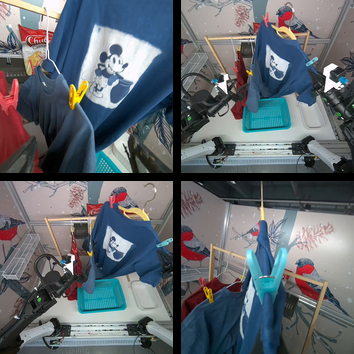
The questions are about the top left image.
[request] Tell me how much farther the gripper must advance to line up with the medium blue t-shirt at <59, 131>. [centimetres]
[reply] About 8.3cm.
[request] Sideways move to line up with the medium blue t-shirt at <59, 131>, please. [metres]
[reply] Left: 0.045m.
